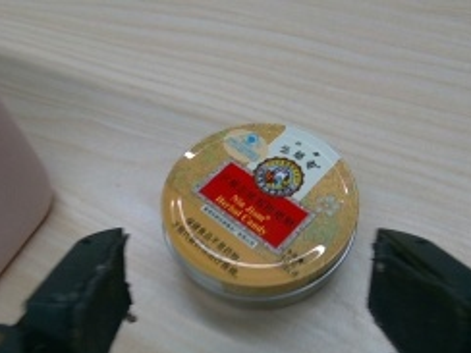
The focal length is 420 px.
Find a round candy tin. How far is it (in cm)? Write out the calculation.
Location: (259, 197)
Edge pixels: (163, 215), (356, 215)
Size in the image = 356 - 163 = 193 px
Real size ≈ 6.6 cm
Distance from the camera = focal length × real size / size in the image = 420 × 6.6 / 193 = 14.4 cm
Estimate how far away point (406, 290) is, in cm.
8.4
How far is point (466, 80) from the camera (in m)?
0.199
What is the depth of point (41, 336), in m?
0.068
